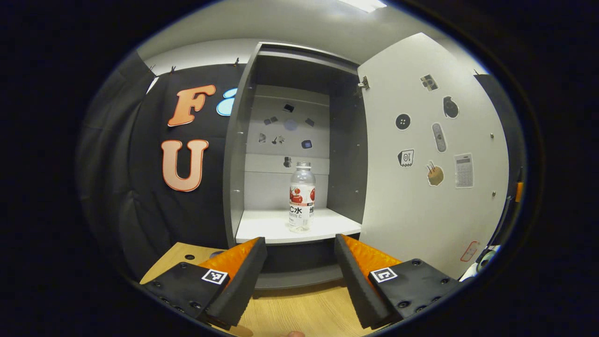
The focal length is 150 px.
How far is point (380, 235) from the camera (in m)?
0.30
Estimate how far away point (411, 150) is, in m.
0.25
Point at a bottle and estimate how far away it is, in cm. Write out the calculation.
Pixel: (302, 187)
Edges: (289, 196), (314, 197)
Apparent size = √((314 − 289)² + (197 − 196)²) = 25 px
Actual size ≈ 6.1 cm
Distance = focal length × actual size ÷ apparent size = 150 × 6.1 ÷ 25 = 36.6 cm
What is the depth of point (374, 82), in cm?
33.4
